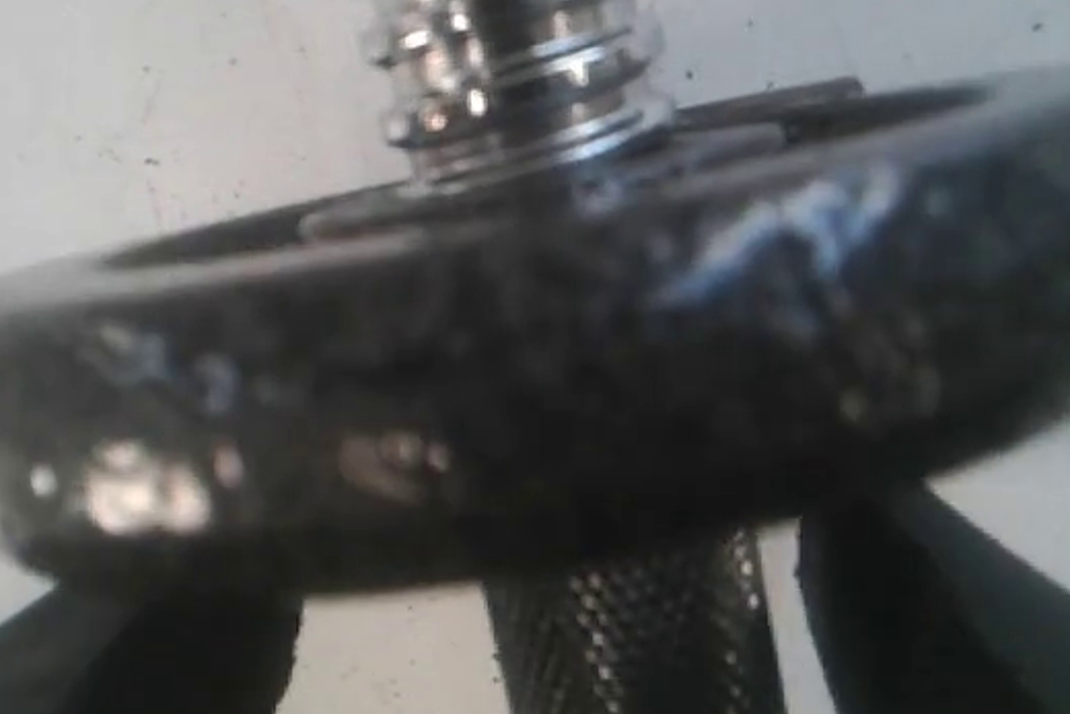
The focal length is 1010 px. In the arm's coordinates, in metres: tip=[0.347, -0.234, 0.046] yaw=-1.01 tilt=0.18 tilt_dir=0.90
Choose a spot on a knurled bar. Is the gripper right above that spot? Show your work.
Knurled bar: pixel (640, 661)
Going straight down, the gripper lands at: (549, 504)
Offset right in the image ≈ 0.009 m
Offset up in the image ≈ 0.003 m
Image right, in the arm's axes = (cos(yaw), sin(yaw)) = (cos(-1.01), sin(-1.01)) = (0.532, -0.847)
Image up, in the arm's axes = (-sin(yaw), cos(yaw)) = (0.847, 0.532)
Move = offset right × image right + offset up × image up = 0.009 × (0.532, -0.847) + 0.003 × (0.847, 0.532) = (0.007, -0.006) m
New position = tip + move = (0.347, -0.234) + (0.007, -0.006) = (0.354, -0.240) m
Length of the move = √(0.007² + (-0.006)²) = 0.009 m
Lined up (within 0.02 m)? 0.009 < 0.02, so yes
